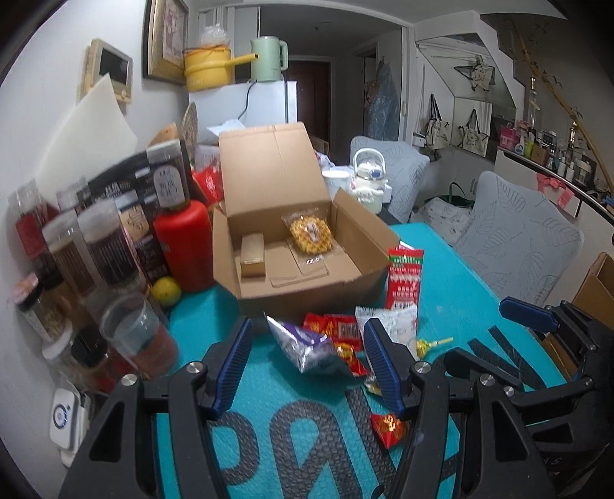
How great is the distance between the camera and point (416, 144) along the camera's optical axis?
5.805 feet

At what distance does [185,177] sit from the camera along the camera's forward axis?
0.333 m

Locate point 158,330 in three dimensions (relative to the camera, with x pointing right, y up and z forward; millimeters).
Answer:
(-190, -91, 250)

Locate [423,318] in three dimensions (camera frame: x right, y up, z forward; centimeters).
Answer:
(19.8, -10.0, 35.5)

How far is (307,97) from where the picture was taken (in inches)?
126.62

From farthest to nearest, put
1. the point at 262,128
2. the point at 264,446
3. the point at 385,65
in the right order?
the point at 385,65, the point at 262,128, the point at 264,446

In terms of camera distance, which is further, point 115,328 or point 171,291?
point 171,291

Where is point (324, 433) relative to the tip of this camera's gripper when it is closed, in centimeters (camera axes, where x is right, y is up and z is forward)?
(2.2, -16.7, 8.7)

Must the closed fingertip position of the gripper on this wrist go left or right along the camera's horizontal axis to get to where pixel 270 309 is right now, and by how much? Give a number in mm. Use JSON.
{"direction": "left", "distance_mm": 47}

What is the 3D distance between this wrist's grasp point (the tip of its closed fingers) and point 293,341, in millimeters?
141

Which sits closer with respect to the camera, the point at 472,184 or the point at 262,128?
the point at 262,128

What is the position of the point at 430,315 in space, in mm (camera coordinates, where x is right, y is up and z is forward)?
(215, -97, 359)

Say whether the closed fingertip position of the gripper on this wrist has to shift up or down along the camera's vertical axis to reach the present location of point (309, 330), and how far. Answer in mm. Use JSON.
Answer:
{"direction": "down", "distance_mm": 52}

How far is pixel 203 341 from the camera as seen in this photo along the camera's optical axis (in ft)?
1.058

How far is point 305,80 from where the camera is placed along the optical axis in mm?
3028

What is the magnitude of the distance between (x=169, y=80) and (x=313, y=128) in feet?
10.923

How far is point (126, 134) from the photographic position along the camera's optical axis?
0.412 m

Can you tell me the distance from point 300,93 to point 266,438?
13.624 feet

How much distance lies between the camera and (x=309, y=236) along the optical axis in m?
0.482

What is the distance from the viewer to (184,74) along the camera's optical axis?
71.3 cm

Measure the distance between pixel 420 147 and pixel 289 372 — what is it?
2.191m

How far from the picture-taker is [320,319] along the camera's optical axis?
312 mm

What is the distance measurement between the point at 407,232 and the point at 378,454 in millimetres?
501

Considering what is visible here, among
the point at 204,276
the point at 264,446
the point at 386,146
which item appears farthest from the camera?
the point at 386,146

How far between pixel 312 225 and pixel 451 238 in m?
1.495

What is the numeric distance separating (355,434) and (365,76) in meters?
3.476

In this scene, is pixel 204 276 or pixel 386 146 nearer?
pixel 204 276
